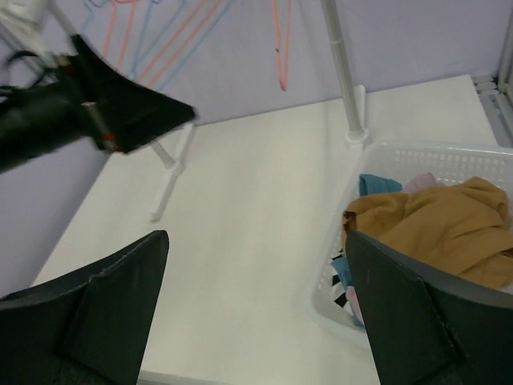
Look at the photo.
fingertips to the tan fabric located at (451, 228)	31.1 centimetres.
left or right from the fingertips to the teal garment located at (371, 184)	Right.
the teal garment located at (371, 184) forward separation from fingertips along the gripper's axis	24.7 centimetres.
